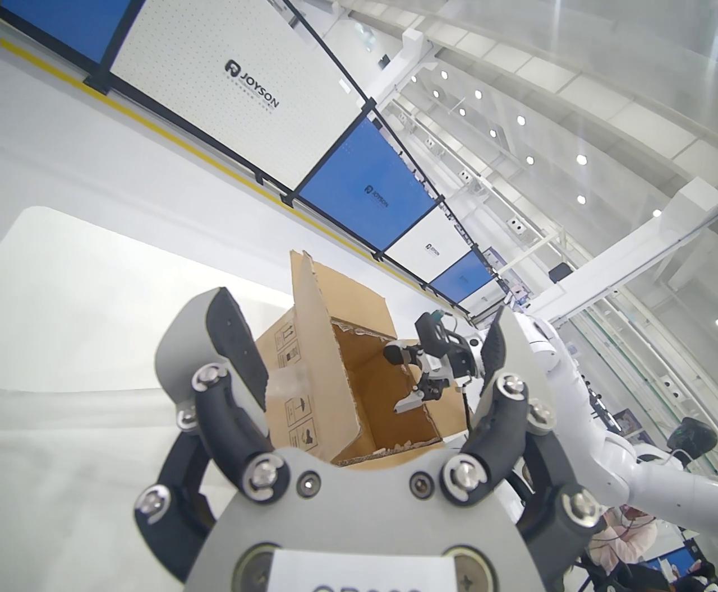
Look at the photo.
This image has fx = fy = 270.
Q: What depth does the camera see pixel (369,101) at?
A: 2.17 m
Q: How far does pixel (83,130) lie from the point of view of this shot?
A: 1.29 m
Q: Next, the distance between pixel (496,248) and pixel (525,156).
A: 2.23 m
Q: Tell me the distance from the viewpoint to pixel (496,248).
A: 6.28 m
